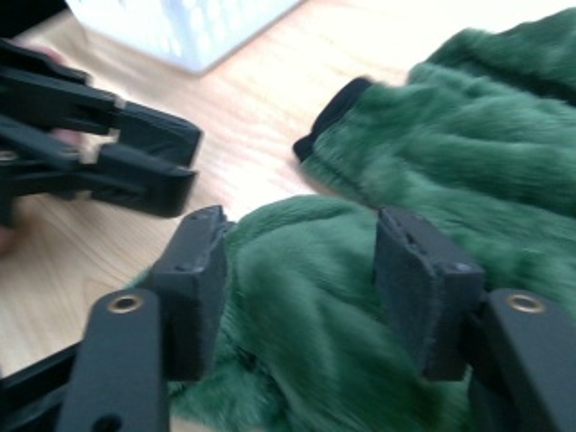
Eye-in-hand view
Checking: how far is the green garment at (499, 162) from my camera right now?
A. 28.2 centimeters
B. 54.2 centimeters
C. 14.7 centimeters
C

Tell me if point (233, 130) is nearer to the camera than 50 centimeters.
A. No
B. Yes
B

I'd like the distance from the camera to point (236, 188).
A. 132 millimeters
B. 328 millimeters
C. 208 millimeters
C

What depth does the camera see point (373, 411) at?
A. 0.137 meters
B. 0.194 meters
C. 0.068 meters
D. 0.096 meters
D

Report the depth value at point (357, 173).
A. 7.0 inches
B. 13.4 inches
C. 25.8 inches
A

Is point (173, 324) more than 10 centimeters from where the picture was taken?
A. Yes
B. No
B

